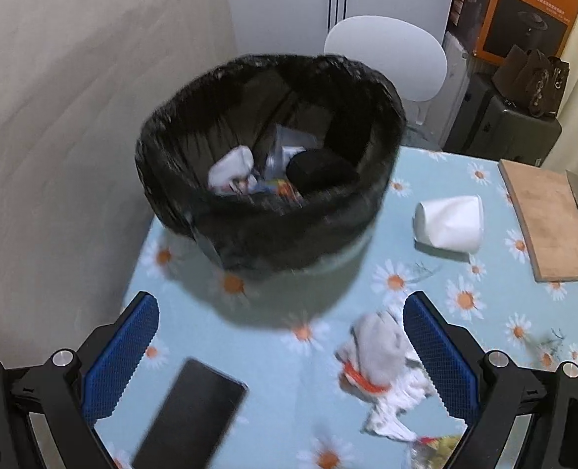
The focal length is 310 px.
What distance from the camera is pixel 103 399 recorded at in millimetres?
64

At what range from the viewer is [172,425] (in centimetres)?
26.6

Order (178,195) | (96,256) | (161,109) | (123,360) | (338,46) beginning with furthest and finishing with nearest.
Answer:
(338,46)
(96,256)
(161,109)
(178,195)
(123,360)

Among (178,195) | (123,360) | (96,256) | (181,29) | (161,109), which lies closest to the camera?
(123,360)

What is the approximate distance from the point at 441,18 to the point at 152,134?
4.420ft

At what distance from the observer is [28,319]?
0.21 meters

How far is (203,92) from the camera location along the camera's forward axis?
0.32 m

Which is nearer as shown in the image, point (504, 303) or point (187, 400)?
point (187, 400)

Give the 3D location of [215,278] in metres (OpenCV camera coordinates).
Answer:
(-0.092, 0.057, 0.373)

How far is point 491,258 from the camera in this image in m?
0.39

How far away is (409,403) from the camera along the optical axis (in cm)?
26.6

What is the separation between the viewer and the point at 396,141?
0.24 meters

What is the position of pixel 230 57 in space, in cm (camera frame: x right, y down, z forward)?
(-17.0, -51.9, 77.8)

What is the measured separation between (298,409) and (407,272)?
0.715 feet

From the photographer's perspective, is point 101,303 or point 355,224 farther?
point 101,303

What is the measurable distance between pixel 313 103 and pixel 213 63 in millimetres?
430

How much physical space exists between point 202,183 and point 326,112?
18.3 centimetres

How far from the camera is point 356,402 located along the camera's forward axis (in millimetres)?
294

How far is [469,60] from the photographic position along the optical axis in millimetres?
908

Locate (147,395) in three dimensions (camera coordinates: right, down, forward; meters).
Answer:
(-0.161, 0.190, 0.291)

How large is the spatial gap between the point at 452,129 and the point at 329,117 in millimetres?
1115

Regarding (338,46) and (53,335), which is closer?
(53,335)

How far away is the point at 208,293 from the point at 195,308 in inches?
0.97
